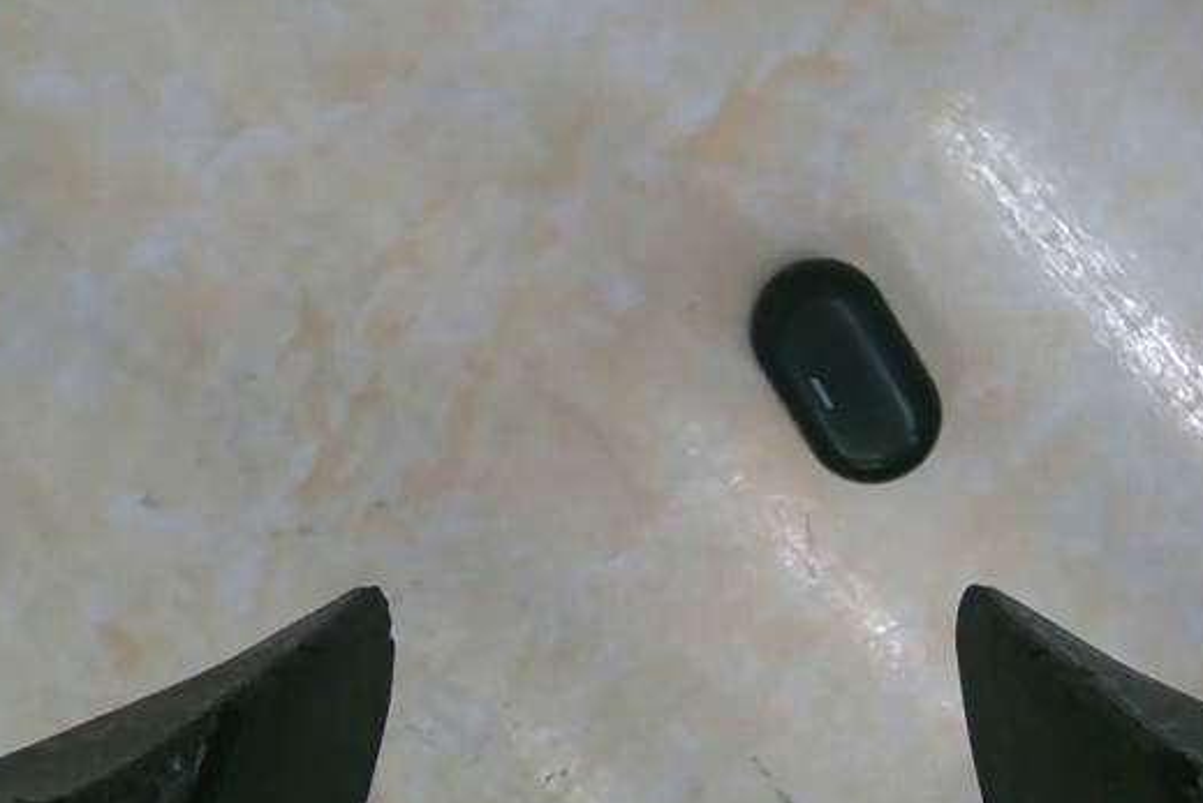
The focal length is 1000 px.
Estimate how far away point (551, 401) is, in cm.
31.2
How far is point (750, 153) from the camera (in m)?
0.287
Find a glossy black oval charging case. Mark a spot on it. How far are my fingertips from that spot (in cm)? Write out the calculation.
Where the fingertips would meet: pixel (674, 603), depth ≈ 14.9 cm
Glossy black oval charging case: pixel (854, 387), depth ≈ 27.5 cm
Forward = object depth - fingertip depth = 27.5 - 14.9 = 12.6 cm
Right of the fingertips ≈ 4.6 cm
Down from the fingertips ≈ -4.2 cm
Total distance = √(forward² + right² + down²) = √(12.6² + 4.6² + (-4.2)²) = 14.1 cm
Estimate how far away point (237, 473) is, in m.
0.332
